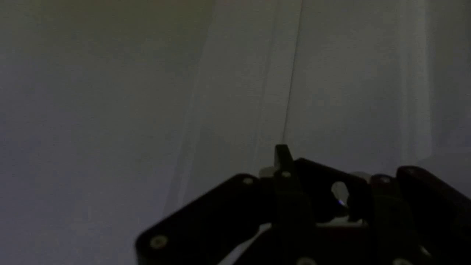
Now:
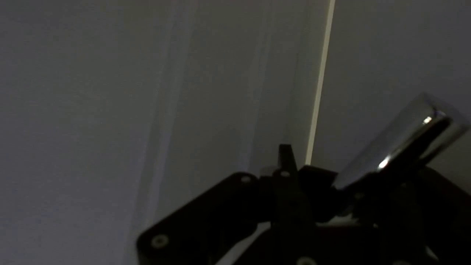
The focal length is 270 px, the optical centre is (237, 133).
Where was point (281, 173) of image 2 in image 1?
on the gripper
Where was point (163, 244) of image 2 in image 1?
on the gripper
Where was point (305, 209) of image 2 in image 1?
on the gripper
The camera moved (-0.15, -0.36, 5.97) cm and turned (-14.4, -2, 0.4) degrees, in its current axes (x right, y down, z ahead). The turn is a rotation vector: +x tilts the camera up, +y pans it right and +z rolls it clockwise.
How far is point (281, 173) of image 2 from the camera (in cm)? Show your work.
In image 1: it moves with the camera, so can't triangulate
Depth by eye ≈ 12.9 cm
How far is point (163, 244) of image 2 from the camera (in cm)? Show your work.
In image 1: it moves with the camera, so can't triangulate
Depth by eye ≈ 8.4 cm
